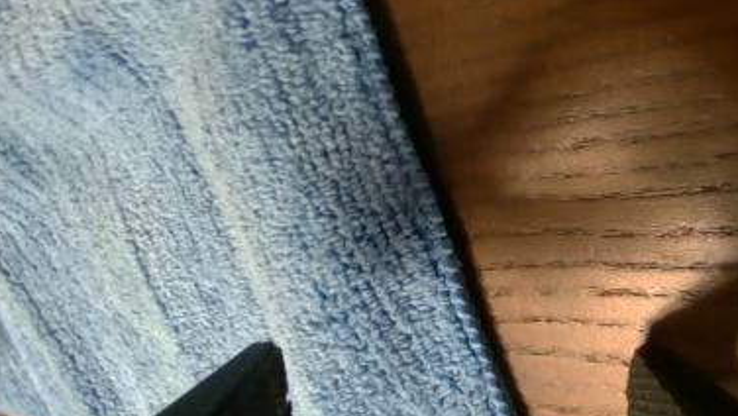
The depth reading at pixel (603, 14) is 7.0 cm.
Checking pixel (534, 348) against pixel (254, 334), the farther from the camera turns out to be pixel (254, 334).
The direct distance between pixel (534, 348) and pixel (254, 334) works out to 6.6 cm.
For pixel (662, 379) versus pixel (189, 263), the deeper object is pixel (189, 263).
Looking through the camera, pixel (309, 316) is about 12.6 cm away.
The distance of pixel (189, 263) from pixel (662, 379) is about 10.3 cm.
